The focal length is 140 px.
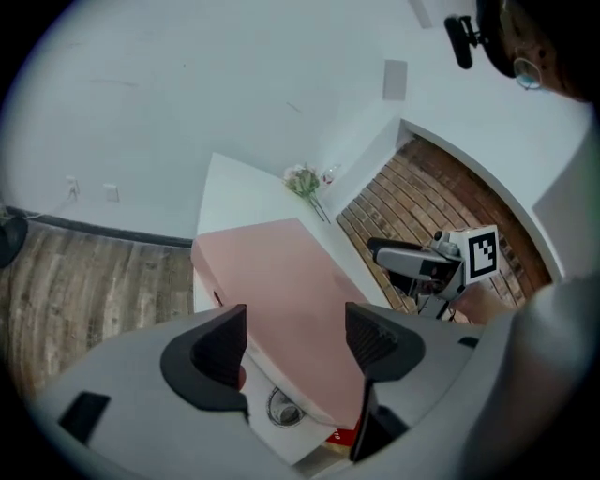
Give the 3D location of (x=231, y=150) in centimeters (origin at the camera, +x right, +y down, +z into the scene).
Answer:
(-31.7, -40.4, 55.7)

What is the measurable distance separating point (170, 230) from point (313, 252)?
95.3cm

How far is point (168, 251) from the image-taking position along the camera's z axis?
30.96 inches

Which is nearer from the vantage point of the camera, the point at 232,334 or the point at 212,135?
the point at 232,334

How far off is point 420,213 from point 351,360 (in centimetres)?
74.0

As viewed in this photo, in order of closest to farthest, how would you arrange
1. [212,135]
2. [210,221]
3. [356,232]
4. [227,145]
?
[210,221]
[212,135]
[227,145]
[356,232]

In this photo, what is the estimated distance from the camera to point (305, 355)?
14.4 centimetres

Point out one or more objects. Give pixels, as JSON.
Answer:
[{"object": "round fitting", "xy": [282, 407]}]

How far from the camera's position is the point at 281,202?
0.51m

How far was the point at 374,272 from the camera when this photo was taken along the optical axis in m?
0.73

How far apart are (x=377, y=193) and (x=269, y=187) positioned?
2.070 ft

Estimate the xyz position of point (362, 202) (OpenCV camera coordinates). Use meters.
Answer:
(0.392, -0.219, 0.834)

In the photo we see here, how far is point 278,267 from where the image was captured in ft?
0.71

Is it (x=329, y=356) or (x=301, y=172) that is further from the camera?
(x=301, y=172)

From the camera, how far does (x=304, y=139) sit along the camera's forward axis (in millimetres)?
638

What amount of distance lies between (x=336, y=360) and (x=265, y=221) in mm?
343

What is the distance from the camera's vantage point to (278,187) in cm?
57.6

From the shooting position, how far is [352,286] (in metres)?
0.30
